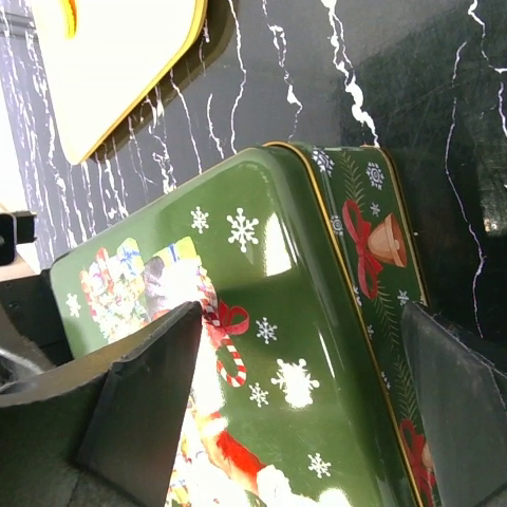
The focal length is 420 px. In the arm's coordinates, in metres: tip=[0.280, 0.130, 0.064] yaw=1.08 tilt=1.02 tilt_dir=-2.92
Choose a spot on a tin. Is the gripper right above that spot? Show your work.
Tin: pixel (386, 248)
Where the gripper would land: (300, 311)
Gap right in the picture ≈ 0.017 m
Gap up in the picture ≈ 0.021 m
Picture right, in the arm's axes = (cos(yaw), sin(yaw)) = (cos(1.08), sin(1.08)) = (0.471, 0.882)
Picture up, in the arm's axes = (-sin(yaw), cos(yaw)) = (-0.882, 0.471)
Move = gap right × picture right + gap up × picture up = 0.017 × (0.471, 0.882) + 0.021 × (-0.882, 0.471) = (-0.011, 0.025) m
Target = tip + move = (0.280, 0.130) + (-0.011, 0.025) = (0.269, 0.155) m
Distance to move = √((-0.011)² + 0.025²) = 0.027 m
Lined up (within 0.02 m)? 0.027 ≥ 0.02, so no
